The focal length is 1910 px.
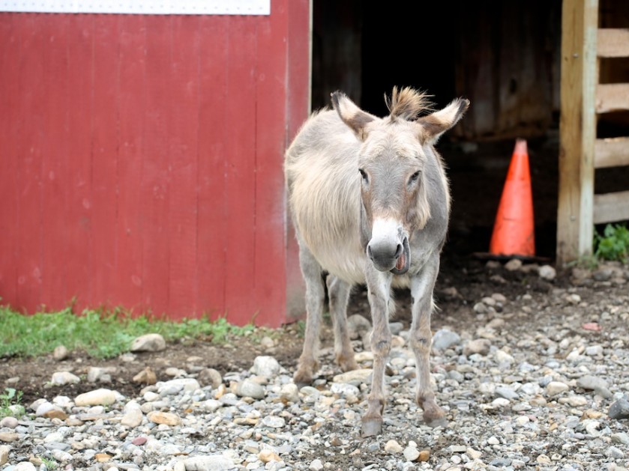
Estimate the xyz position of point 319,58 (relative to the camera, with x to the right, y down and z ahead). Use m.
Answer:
(0.07, -2.48, 26.78)

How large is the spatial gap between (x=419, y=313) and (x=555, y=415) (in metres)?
1.00

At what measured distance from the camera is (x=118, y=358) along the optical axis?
44.9 ft

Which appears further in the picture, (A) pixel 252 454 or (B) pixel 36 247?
(B) pixel 36 247

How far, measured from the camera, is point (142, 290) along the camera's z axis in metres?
15.4

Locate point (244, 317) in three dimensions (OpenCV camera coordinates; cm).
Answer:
(-56, 64, 1505)

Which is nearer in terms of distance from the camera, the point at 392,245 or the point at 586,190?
the point at 392,245

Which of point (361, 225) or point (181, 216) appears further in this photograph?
point (181, 216)

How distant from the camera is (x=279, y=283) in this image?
14.8 m

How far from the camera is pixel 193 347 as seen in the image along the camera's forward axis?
1424 centimetres

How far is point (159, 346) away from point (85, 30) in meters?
2.80

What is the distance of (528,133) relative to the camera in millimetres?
29729

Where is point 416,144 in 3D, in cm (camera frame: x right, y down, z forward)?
(55, -50, 1033)

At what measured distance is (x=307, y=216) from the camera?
41.2ft

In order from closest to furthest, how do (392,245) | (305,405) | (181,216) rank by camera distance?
1. (392,245)
2. (305,405)
3. (181,216)

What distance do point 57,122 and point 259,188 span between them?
6.32ft

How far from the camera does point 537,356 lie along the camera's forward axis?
530 inches

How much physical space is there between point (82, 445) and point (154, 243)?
4.97 metres

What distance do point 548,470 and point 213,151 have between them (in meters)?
5.94

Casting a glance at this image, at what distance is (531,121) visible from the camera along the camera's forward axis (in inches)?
1187

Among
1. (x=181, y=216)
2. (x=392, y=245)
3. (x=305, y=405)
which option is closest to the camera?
(x=392, y=245)

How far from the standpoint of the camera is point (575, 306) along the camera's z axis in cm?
1549

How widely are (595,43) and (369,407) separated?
683 centimetres
